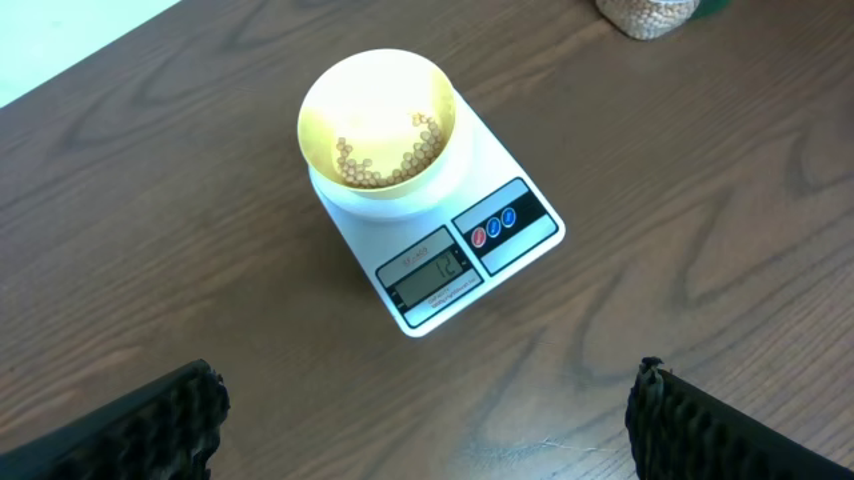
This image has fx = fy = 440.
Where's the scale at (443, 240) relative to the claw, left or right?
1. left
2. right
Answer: 2. right
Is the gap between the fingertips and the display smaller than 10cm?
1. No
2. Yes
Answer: 1. No
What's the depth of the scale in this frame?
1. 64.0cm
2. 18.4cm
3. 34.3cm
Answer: 3. 34.3cm
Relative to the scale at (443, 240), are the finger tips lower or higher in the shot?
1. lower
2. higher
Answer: 1. lower
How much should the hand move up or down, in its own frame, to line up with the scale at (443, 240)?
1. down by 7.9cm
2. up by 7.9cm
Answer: 1. down by 7.9cm
